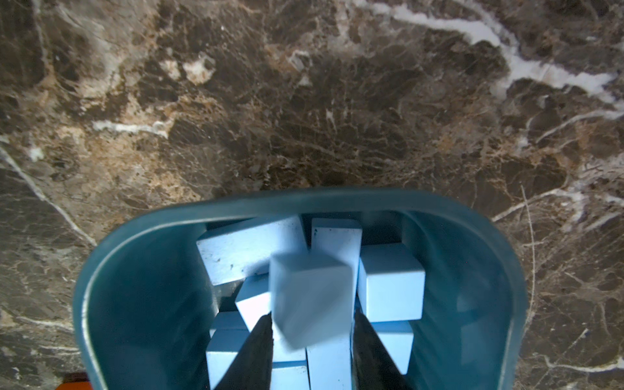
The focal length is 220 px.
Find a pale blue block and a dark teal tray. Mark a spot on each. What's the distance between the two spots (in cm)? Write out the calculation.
Pale blue block: at (237, 248), depth ~ 12.4 cm
Dark teal tray: at (146, 295), depth ~ 10.1 cm
Difference across the image ~ 3.8 cm
Depth difference = 12.4 - 10.1 = 2.3 cm
Distance = sqrt(difference across the image**2 + depth difference**2) = sqrt(3.8**2 + 2.3**2) = 4.4 cm
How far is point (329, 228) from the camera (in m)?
0.12
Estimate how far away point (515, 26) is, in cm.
11.2
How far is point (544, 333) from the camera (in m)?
0.16
